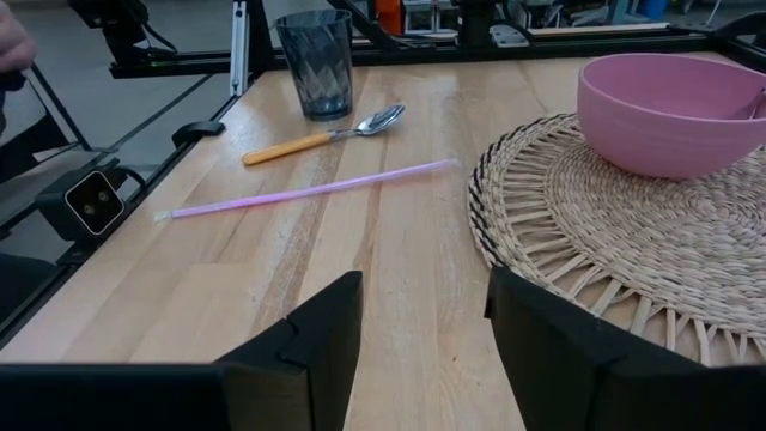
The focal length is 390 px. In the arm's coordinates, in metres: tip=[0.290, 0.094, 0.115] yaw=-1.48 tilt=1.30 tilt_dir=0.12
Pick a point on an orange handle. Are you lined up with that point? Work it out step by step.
Orange handle: pixel (323, 137)
Where the gripper would land if it went straight down: below the picture
Offset right in the picture ≈ -0.091 m
Offset up in the picture ≈ 0.331 m
Picture right, in the arm's axes = (cos(yaw), sin(yaw)) = (cos(-1.48), sin(-1.48)) = (0.091, -0.996)
Picture up, in the arm's axes = (-sin(yaw), cos(yaw)) = (0.996, 0.091)
Move = offset right × picture right + offset up × picture up = -0.091 × (0.091, -0.996) + 0.331 × (0.996, 0.091) = (0.321, 0.121) m
New position = tip + move = (0.290, 0.094) + (0.321, 0.121) = (0.611, 0.215) m
Distance to move = √(0.321² + 0.121²) = 0.343 m
Lined up (within 0.02 m)? 0.343 ≥ 0.02, so no
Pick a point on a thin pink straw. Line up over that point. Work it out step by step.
Thin pink straw: pixel (310, 189)
Where the gripper would land if it went straight down: below the picture
Offset right in the picture ≈ -0.092 m
Offset up in the picture ≈ 0.233 m
Picture right, in the arm's axes = (cos(yaw), sin(yaw)) = (cos(-1.48), sin(-1.48)) = (0.091, -0.996)
Picture up, in the arm's axes = (-sin(yaw), cos(yaw)) = (0.996, 0.091)
Move = offset right × picture right + offset up × picture up = -0.092 × (0.091, -0.996) + 0.233 × (0.996, 0.091) = (0.224, 0.113) m
New position = tip + move = (0.290, 0.094) + (0.224, 0.113) = (0.514, 0.207) m
Distance to move = √(0.224² + 0.113²) = 0.251 m
Lined up before moving (within 0.02 m)? 0.251 ≥ 0.02, so no
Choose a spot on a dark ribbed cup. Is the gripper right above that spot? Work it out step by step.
Dark ribbed cup: pixel (314, 48)
Where the gripper would land if it went straight down: below the picture
Offset right in the picture ≈ -0.093 m
Offset up in the picture ≈ 0.389 m
Picture right, in the arm's axes = (cos(yaw), sin(yaw)) = (cos(-1.48), sin(-1.48)) = (0.091, -0.996)
Picture up, in the arm's axes = (-sin(yaw), cos(yaw)) = (0.996, 0.091)
Move = offset right × picture right + offset up × picture up = -0.093 × (0.091, -0.996) + 0.389 × (0.996, 0.091) = (0.379, 0.128) m
New position = tip + move = (0.290, 0.094) + (0.379, 0.128) = (0.669, 0.222) m
Distance to move = √(0.379² + 0.128²) = 0.400 m
Lined up (within 0.02 m)? 0.400 ≥ 0.02, so no
